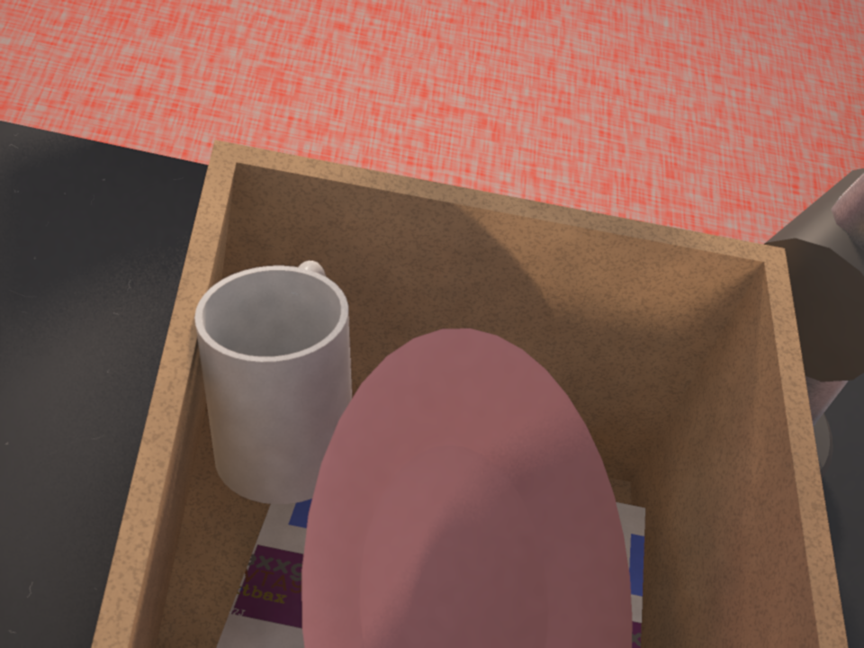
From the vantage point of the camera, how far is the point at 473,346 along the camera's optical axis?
0.580 m

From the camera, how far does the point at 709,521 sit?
683 mm

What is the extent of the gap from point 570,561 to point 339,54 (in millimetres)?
1479

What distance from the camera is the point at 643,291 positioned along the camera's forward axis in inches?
27.32

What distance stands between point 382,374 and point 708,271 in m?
0.230

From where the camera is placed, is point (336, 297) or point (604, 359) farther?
point (604, 359)

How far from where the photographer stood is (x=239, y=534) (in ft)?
2.478

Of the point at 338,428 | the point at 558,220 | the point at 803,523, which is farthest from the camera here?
the point at 558,220

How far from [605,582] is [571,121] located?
1.445 meters

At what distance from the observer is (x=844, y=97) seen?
219.4cm

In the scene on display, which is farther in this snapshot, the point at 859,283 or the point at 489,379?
the point at 859,283

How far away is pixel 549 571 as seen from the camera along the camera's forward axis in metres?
0.624

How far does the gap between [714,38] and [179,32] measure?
2.977 ft

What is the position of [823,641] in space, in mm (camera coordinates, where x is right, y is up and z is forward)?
(162, -131, 536)

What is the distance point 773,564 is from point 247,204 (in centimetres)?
31.1

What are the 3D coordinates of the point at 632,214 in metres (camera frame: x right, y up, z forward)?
(0.294, 0.161, 1.906)

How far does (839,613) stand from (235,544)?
1.152 ft

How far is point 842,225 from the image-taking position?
0.692 m

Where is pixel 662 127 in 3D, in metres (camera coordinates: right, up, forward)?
(0.364, 0.310, 2.046)

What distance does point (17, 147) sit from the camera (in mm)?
911

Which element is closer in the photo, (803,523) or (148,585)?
(148,585)

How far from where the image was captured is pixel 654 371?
2.449 feet

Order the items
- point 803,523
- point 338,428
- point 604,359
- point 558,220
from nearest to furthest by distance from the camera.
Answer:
point 338,428, point 803,523, point 558,220, point 604,359
